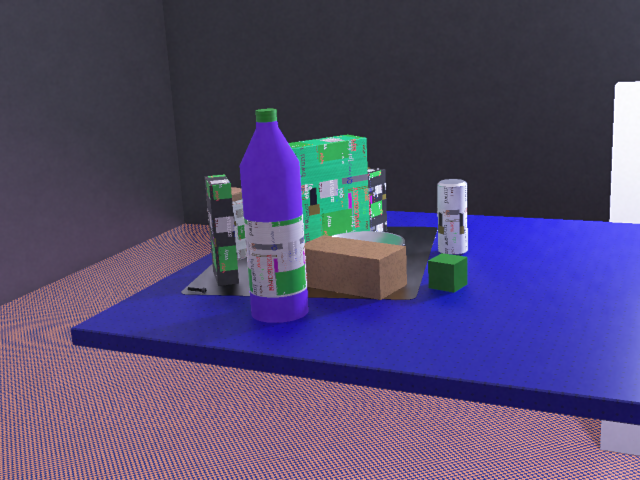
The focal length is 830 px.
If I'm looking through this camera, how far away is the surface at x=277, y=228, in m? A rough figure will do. The distance between the lens and the surface at x=277, y=228 is 1.2 meters.
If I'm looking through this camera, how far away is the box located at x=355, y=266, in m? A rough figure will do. The distance between the lens and the box located at x=355, y=266 is 1.3 meters.
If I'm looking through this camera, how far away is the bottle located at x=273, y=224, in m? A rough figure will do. The distance between the lens and the bottle located at x=273, y=224 is 1.2 meters.
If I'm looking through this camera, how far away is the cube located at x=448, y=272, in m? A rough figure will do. The distance between the lens and the cube located at x=448, y=272 is 1.3 meters.
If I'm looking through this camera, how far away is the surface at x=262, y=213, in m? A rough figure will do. The distance between the lens and the surface at x=262, y=213 is 1.2 meters.
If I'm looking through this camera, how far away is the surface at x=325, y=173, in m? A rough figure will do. The distance between the lens and the surface at x=325, y=173 is 1.5 meters.
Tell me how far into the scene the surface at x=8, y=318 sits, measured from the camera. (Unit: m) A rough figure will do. The scene depth at the surface at x=8, y=318 is 4.1 meters.
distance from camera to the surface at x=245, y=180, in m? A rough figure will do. The scene depth at the surface at x=245, y=180 is 1.2 meters.
